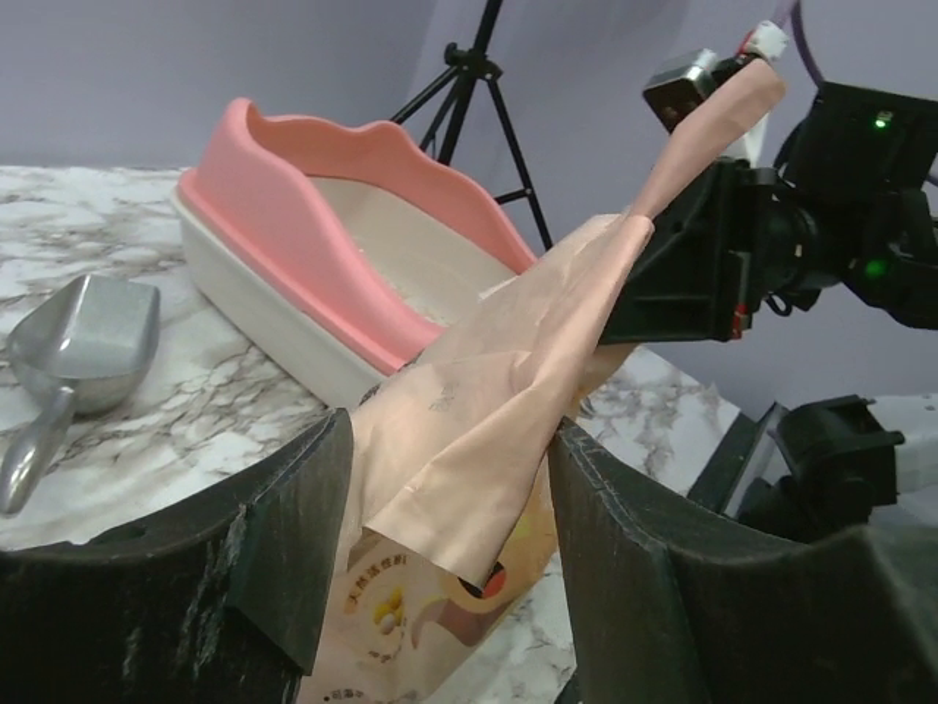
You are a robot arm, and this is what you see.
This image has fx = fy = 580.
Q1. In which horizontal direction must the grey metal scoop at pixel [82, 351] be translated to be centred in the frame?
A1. right

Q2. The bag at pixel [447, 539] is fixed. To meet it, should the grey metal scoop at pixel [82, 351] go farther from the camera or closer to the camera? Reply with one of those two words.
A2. closer

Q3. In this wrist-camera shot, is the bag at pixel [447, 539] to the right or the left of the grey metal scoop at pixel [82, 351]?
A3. right

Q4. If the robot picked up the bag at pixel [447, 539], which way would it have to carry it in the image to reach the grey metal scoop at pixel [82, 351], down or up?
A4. up

